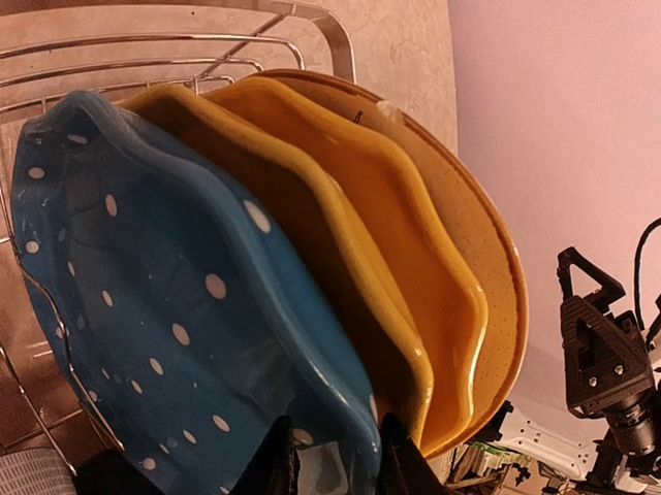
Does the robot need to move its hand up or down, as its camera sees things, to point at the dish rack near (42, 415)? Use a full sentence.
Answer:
The gripper, to aim squarely at the dish rack near (42, 415), must move in the image down.
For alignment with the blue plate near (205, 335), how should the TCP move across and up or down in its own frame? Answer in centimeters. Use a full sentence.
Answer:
Move the gripper 3.7 cm to the left and 2.2 cm up.
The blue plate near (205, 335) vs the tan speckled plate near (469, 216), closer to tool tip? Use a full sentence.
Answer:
When the blue plate near (205, 335) and the tan speckled plate near (469, 216) are compared by distance to the fingertips, the closer is the blue plate.
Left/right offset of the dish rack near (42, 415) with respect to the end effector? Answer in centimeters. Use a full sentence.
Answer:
To be in line with the dish rack near (42, 415), the fingertips should slide 18.5 cm to the left.
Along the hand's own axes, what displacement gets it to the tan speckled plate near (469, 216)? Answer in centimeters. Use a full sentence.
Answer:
Shift 4.0 cm to the right, 5.0 cm up and 3.5 cm forward.
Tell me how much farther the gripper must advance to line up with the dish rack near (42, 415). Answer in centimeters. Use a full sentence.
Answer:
Looking down the gripper's axis, the fingertips are behind the dish rack near (42, 415) by 3.9 cm.
